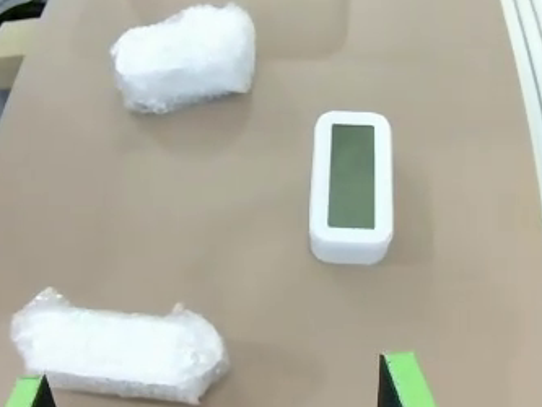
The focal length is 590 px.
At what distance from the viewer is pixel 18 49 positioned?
5.412ft

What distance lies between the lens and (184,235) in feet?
1.822

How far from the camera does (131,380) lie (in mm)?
413

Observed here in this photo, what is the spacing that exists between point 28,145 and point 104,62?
137 mm

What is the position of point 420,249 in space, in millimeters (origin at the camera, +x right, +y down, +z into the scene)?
(137, 42, 530)

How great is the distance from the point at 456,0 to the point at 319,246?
0.386 m

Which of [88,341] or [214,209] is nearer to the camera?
[88,341]

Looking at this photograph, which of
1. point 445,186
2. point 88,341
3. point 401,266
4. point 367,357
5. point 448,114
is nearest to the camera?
point 88,341

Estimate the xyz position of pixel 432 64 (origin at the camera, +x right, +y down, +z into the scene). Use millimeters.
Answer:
(181, -154, 634)

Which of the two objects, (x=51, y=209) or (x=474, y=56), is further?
(x=474, y=56)

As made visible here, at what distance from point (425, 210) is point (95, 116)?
14.45 inches

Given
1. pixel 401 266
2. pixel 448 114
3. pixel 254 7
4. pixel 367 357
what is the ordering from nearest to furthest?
pixel 367 357, pixel 401 266, pixel 448 114, pixel 254 7

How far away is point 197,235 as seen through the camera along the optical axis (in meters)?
0.554

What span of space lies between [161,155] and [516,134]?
0.371 metres

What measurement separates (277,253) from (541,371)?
0.262 metres

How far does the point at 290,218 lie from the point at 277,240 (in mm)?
25

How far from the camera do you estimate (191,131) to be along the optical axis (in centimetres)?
61.3

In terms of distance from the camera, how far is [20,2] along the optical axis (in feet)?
6.856

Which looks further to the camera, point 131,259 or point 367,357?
point 131,259

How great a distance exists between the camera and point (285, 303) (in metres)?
0.515

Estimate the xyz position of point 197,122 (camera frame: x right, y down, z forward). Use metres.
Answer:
(-0.076, -0.085, 0.617)

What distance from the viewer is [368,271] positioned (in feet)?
1.720

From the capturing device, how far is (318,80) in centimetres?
63.2
